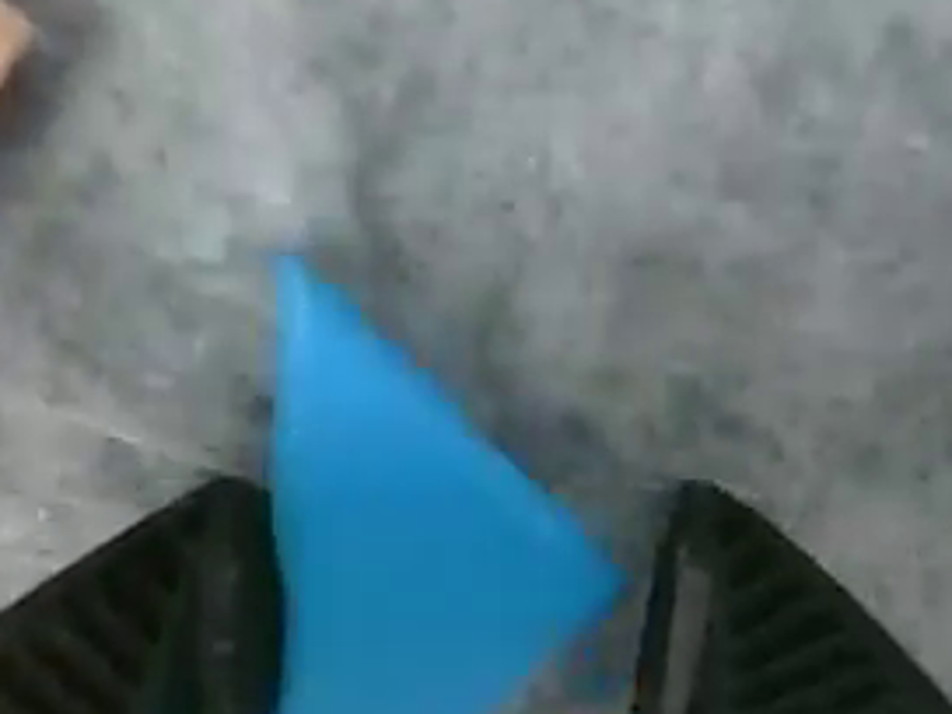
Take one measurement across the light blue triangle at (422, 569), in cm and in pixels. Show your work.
Real size ≈ 2.4 cm
Edge pixels: (280, 568), (616, 572)
Size in pixels = sqrt((616 - 280)^2 + (572 - 568)^2) = 336 px
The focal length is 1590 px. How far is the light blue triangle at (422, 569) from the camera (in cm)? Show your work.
Depth = focal length * real size / size in pixels = 1590 * 2.4 / 336 = 11.4 cm
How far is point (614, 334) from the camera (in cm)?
11.4
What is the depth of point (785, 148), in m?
0.111
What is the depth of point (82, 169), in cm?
10.7
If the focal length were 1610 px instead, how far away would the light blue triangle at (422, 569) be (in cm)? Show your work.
Depth = focal length * real size / size in pixels = 1610 * 2.4 / 336 = 11.5 cm
